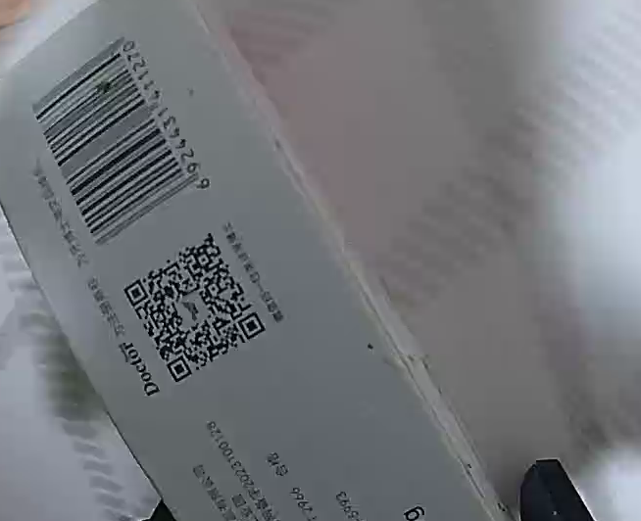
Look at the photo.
From the camera's point of view, is the long white box located at (237, 355) more than 19 cm away? (Y/N)
N
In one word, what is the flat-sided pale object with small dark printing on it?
Box
dist the point at (439, 375) to the point at (420, 320) (cm)?
I get 1.1 cm.
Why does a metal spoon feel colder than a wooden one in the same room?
Metal conducts heat away from your hand faster than wood does.
From the point at (468, 37), how far is the long white box located at (237, 355) (cm)?
Roughly 7.2 cm.
Range to the point at (439, 375) (cm)?
I'd estimate 11.5 cm.
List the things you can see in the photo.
printed box, pale patterned fabric, dark gripper tips
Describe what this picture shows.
A pale box printed with a barcode, a QR code and small text lies at an angle over a whitish, faintly striped surface, with dark gripper tips at the bottom edge.
